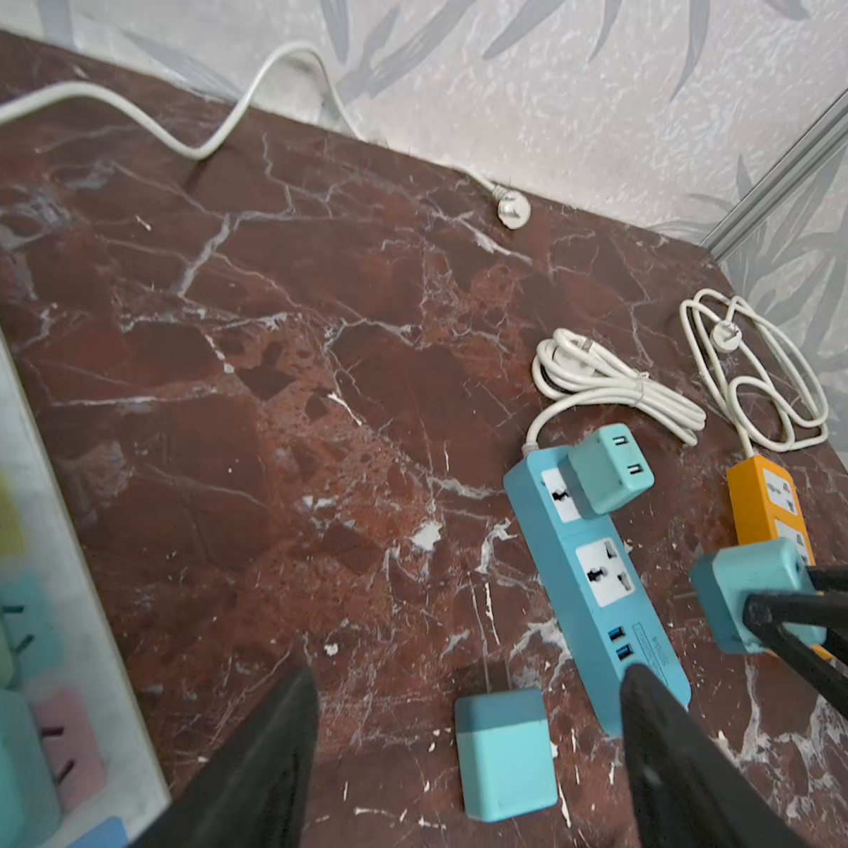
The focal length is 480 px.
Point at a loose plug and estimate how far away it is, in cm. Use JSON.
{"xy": [506, 755], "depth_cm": 22.1}
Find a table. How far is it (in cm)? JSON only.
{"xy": [307, 367], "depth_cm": 30.5}
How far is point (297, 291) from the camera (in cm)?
33.2
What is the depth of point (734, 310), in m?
0.663
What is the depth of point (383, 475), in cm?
29.1
